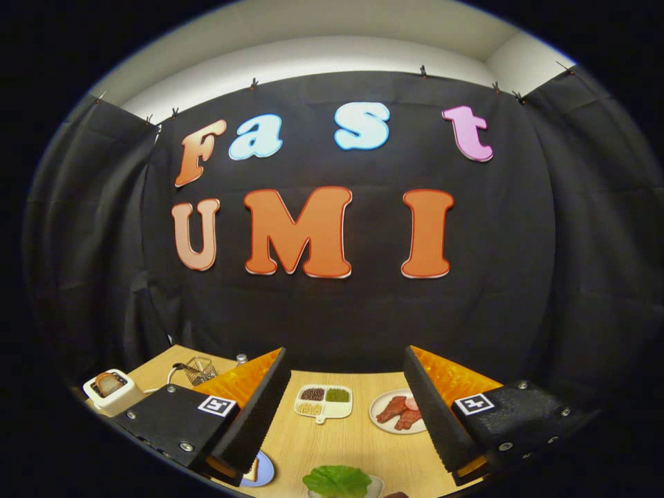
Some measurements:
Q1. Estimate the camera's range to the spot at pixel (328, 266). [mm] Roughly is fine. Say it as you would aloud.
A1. Six hundred ninety-five millimetres

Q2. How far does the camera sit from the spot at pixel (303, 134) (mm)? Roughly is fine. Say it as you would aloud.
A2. Six hundred fifty-four millimetres

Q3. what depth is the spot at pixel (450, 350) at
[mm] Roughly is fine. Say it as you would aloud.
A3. Six hundred fifty-nine millimetres

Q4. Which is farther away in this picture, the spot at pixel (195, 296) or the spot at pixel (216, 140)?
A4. The spot at pixel (195, 296)

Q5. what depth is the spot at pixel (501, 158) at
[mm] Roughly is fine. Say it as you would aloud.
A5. Five hundred forty millimetres

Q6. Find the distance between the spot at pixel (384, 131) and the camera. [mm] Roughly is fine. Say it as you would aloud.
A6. Six hundred millimetres

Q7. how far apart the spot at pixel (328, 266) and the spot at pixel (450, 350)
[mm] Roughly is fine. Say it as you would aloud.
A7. Five hundred sixty-three millimetres

